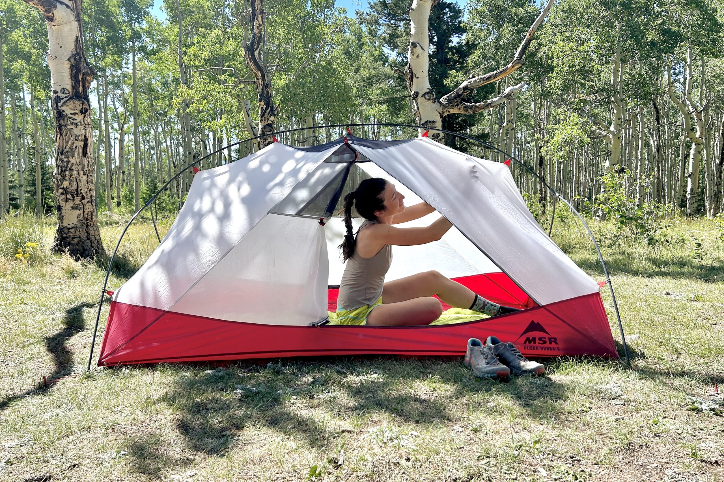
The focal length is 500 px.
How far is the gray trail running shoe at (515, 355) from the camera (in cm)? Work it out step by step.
Edges: (487, 337), (539, 374)
Actual span across the line of sight: about 35.3 cm
Apparent span = sqrt((539 - 487)^2 + (374 - 337)^2) = 64 px
Distance from the camera = focal length * actual span / apparent span = 500 * 35.3 / 64 = 275.8 cm
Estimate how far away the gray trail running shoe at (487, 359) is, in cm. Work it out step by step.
Edges: (469, 338), (506, 377)
Actual span across the line of sight: about 28.9 cm
Apparent span = sqrt((506 - 469)^2 + (377 - 338)^2) = 54 px
Distance from the camera = focal length * actual span / apparent span = 500 * 28.9 / 54 = 267.6 cm
